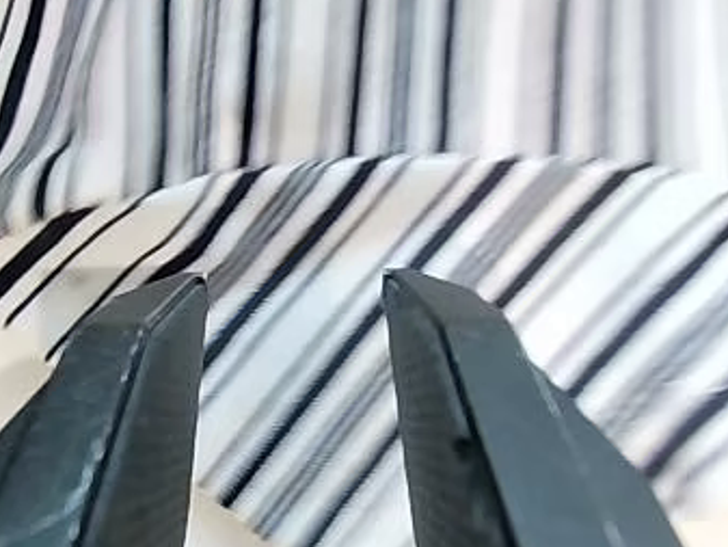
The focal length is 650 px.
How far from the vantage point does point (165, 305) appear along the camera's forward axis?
0.08m

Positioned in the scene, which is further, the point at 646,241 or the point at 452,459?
the point at 646,241

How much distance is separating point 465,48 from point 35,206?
0.335ft

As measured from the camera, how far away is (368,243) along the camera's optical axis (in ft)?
0.44

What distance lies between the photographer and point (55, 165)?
0.14 meters

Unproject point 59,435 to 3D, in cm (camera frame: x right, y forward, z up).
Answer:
(-2.9, 6.0, -1.5)

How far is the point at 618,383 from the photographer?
134 mm

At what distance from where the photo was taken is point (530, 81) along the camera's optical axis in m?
0.14

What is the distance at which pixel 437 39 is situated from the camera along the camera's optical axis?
0.14m

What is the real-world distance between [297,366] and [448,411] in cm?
7.3

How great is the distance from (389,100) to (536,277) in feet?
0.16

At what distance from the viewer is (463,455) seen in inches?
2.56

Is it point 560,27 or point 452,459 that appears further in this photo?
point 560,27

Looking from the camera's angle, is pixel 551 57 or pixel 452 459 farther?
pixel 551 57

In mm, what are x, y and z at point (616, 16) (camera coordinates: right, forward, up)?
(54, 146, 56)

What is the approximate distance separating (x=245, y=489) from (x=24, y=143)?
94 mm

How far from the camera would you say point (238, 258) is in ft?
0.44
